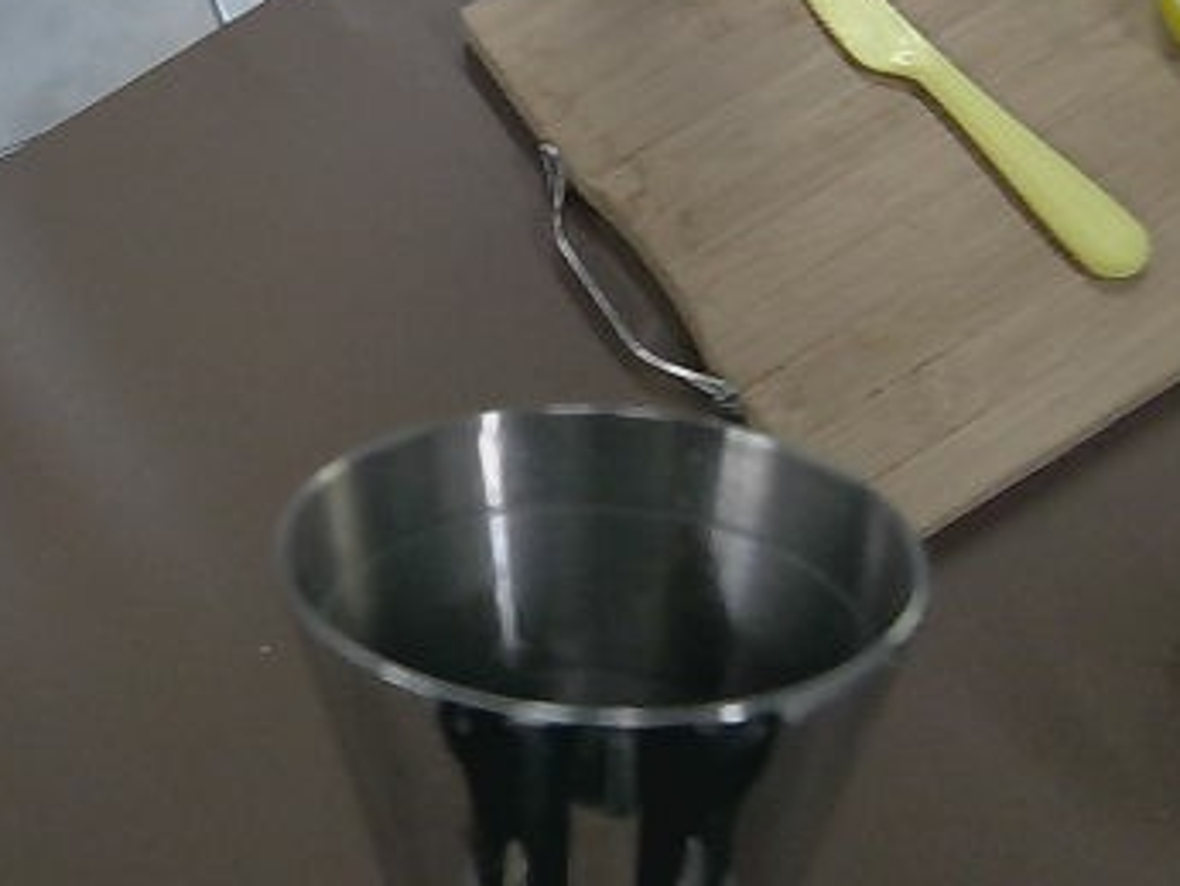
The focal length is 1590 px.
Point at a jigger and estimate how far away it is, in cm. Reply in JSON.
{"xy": [607, 637], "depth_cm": 19.2}
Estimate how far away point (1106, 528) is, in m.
0.483
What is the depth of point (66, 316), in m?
0.557
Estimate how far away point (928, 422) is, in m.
0.488
